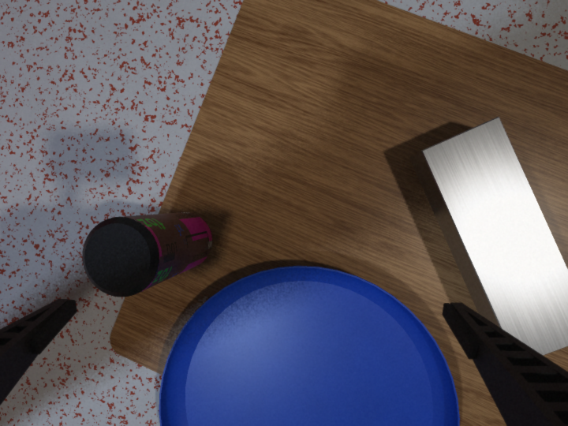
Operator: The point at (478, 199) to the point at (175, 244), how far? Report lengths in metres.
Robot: ~0.230m
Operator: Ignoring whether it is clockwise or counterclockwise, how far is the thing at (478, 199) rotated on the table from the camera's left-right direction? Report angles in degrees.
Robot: ~66 deg
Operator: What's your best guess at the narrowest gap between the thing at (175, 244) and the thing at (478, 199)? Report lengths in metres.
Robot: ~0.194m
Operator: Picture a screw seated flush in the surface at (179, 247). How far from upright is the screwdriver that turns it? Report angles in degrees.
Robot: ~90 deg
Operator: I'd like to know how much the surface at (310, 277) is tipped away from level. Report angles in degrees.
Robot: ~32 deg
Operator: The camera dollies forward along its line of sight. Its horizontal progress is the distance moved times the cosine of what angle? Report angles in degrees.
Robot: ~83 deg
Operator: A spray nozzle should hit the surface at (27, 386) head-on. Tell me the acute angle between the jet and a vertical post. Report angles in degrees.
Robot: ~0 deg
